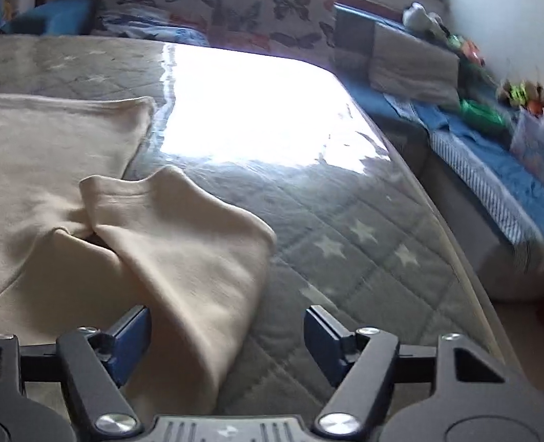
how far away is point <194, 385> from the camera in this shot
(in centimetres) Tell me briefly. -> Point <194, 385> has a depth from the camera of 13.3 centimetres.
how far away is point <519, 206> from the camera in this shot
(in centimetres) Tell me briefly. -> Point <519, 206> has a depth from the camera of 118.3 centimetres.
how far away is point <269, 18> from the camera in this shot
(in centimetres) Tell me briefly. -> Point <269, 18> has a depth from the camera of 174.0 centimetres.
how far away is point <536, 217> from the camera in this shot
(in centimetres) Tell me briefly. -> Point <536, 217> has a depth from the camera of 115.5 centimetres.
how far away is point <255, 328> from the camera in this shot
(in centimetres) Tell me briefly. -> Point <255, 328> has a depth from the camera of 17.7 centimetres.
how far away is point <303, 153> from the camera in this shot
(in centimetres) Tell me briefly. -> Point <303, 153> has a depth from the camera of 35.2 centimetres.
